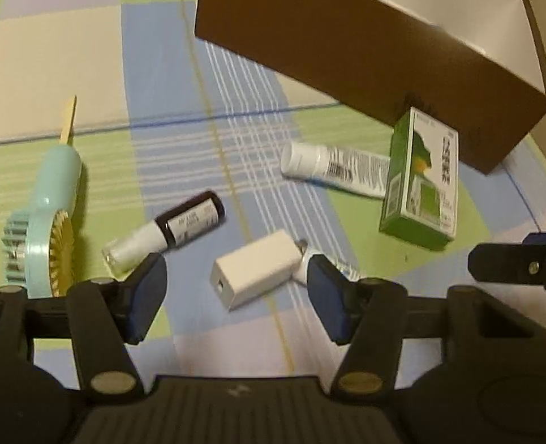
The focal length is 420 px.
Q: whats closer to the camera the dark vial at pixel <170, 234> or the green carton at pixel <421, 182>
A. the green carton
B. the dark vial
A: B. the dark vial
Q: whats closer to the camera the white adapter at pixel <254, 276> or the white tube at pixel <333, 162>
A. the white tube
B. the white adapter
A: B. the white adapter
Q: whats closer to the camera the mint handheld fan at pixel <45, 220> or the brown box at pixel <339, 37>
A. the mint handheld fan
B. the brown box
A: A. the mint handheld fan
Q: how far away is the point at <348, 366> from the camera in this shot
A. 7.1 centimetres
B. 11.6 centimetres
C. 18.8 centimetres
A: A. 7.1 centimetres
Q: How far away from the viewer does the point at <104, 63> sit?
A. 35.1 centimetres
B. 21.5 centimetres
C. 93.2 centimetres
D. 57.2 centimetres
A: A. 35.1 centimetres
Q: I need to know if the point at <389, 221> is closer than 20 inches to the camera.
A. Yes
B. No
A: A. Yes
